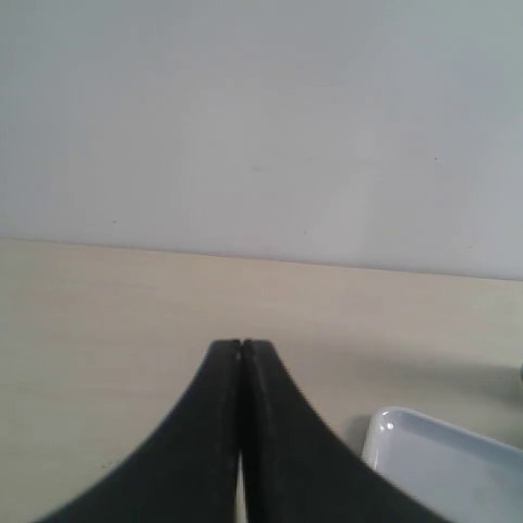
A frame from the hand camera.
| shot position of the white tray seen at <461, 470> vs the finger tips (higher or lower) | lower |
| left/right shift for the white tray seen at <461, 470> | right: 0.164 meters |
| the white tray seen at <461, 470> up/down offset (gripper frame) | down: 0.235 meters |
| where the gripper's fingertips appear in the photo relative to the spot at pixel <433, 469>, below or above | above |
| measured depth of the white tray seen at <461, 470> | 0.407 meters |
